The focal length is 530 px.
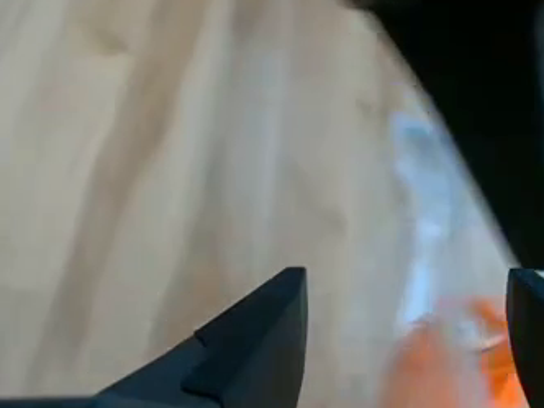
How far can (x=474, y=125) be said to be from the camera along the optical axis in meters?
0.109

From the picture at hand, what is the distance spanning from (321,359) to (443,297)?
0.082 m

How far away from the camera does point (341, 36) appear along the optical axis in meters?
0.382

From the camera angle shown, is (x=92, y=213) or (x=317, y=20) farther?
(x=317, y=20)

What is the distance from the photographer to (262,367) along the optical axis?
0.075 metres

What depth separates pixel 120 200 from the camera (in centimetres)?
27.9

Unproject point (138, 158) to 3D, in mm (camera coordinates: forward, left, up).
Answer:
(295, 68, 24)

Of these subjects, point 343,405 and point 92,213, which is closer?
point 343,405

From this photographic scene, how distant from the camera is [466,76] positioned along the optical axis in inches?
4.18

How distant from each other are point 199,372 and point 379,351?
0.709 ft

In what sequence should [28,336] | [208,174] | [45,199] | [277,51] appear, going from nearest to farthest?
[28,336] < [45,199] < [208,174] < [277,51]

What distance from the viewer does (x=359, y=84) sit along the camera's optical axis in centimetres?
36.1

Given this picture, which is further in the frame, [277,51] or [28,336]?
[277,51]

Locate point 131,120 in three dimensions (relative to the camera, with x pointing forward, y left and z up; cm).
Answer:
(30.6, 7.5, 4.6)

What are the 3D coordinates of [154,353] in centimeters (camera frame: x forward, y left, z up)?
(24.5, 5.0, -6.5)

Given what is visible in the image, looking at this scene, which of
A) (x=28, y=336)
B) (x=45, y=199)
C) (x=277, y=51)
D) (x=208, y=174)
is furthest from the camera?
(x=277, y=51)

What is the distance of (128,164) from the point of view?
29.2 cm

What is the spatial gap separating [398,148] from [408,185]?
0.029m

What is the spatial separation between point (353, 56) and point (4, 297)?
0.257 m

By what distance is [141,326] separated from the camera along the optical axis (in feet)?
0.820

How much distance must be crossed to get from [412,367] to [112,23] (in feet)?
0.870

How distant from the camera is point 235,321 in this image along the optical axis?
0.082 m
